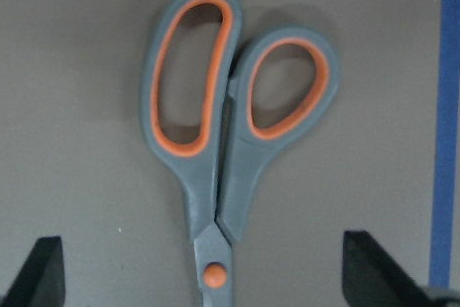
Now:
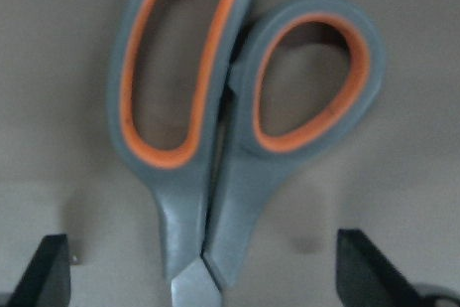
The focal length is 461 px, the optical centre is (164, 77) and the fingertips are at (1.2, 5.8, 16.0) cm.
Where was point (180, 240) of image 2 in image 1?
[199, 208]
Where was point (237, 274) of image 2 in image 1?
[242, 231]
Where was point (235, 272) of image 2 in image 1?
[241, 230]
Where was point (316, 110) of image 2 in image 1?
[293, 107]
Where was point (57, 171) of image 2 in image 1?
[102, 163]
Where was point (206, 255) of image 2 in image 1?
[218, 219]
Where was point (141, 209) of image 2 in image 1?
[168, 188]
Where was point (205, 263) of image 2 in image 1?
[218, 225]
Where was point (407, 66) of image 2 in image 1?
[357, 70]
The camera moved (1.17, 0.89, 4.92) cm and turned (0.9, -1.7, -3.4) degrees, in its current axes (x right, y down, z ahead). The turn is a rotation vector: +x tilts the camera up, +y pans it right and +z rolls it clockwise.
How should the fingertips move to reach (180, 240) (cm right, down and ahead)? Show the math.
Match in image 1: (199, 208)
Lens distortion: small
With the camera's turn undone = (199, 208) rotated by (-0.9, 1.7, 3.4) degrees = (205, 218)
Parallax in x = 205 - 180 = 25 px
Pixels from centre = 205 - 164 = 41 px
Depth = (focal length * move right - pixels from centre * move ahead) / parallax = (461 * 1.17 - 41 * 4.92) / 25 = (539.37 - 201.72) / 25 = 337.65 / 25 = 13.5 cm
Right of the camera = (x - centre x) * depth / focal length = (180 - 164) * 13.5 / 461 = 0.5 cm
Down from the camera = (y - centre y) * depth / focal length = (240 - 77) * 13.5 / 461 = 4.8 cm
Offset = (right, down, depth) - fingertips = (0.5, 4.8, 13.5) - (1.2, 5.8, 16.0) = (-0.7, -1.0, -2.5) cm
Between the fingers? maybe
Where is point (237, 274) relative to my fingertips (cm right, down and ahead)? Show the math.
Match in image 1: (242, 231)
Lens distortion: small
With the camera's turn undone = (242, 231) rotated by (-0.9, 1.7, 3.4) degrees = (247, 245)
Parallax in y = 245 - 274 = -29 px
Pixels from centre = 245 - 77 = 168 px
Depth = (focal length * move down - pixels from centre * move ahead) / parallax = (461 * 0.89 - 168 * 4.92) / (-29) = (410.29 - 826.56) / (-29) = -416.27 / (-29) = 14.4 cm
Right of the camera = (x - centre x) * depth / focal length = (237 - 164) * 14.4 / 461 = 2.3 cm
Down from the camera = (y - centre y) * depth / focal length = (274 - 77) * 14.4 / 461 = 6.2 cm
Offset = (right, down, depth) - fingertips = (2.3, 6.2, 14.4) - (1.2, 5.8, 16.0) = (1.1, 0.4, -1.6) cm
Between the fingers? yes
